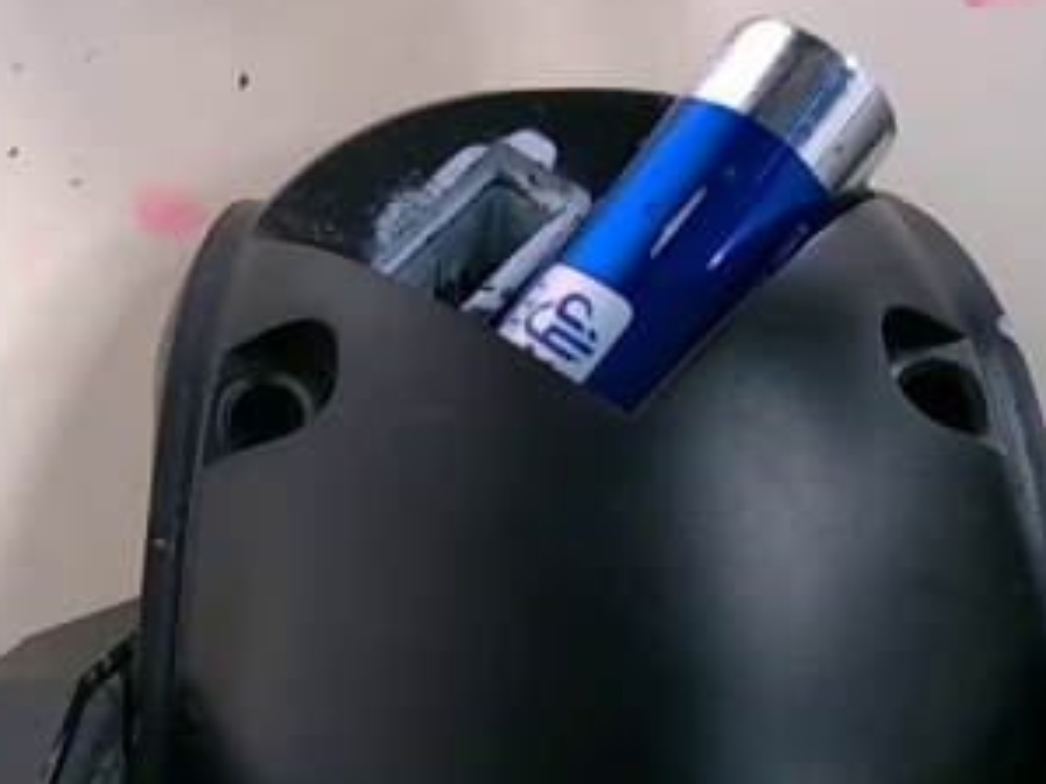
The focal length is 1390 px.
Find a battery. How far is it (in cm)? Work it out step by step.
Location: (708, 201)
Edge pixels: (634, 159), (764, 272)
Apparent size = sqrt((764 - 634)**2 + (272 - 159)**2) = 172 px
Physical size ~ 1.2 cm
Distance = focal length * physical size / apparent size = 1390 * 1.2 / 172 = 9.7 cm
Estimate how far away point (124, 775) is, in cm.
7.8
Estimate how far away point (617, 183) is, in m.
0.10
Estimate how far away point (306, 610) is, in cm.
7.9
